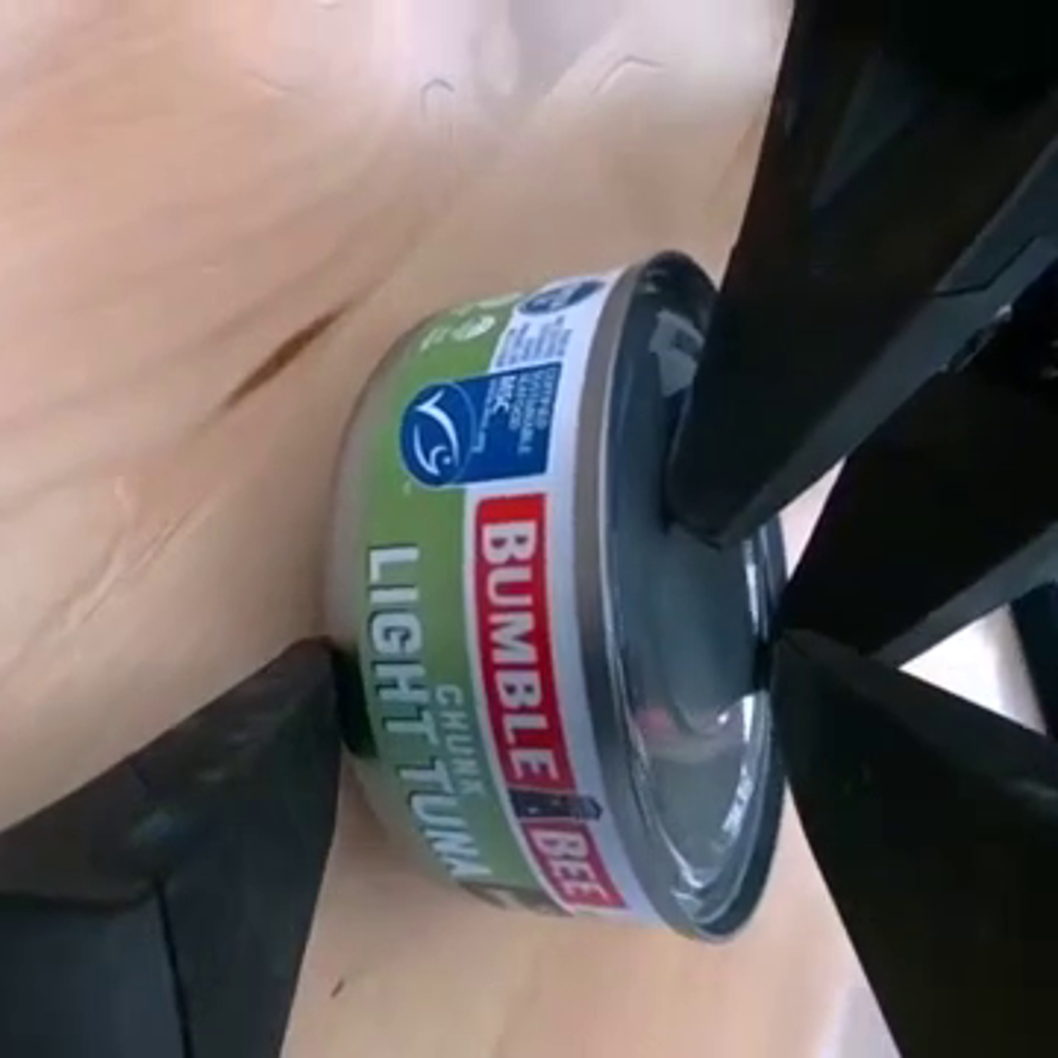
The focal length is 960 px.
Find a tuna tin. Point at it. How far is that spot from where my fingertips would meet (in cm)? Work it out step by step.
Where the fingertips would meet: pixel (550, 691), depth ≈ 10.9 cm
Tuna tin: pixel (548, 627), depth ≈ 9.3 cm
Forward = object depth - fingertip depth = 9.3 - 10.9 = -1.6 cm
Right of the fingertips ≈ -0.2 cm
Down from the fingertips ≈ -0.9 cm
Straight-line distance = √(forward² + right² + down²) = √((-1.6)² + (-0.2)² + (-0.9)²) = 1.8 cm
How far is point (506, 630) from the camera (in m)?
0.095
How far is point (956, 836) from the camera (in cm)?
7.1
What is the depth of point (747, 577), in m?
0.132
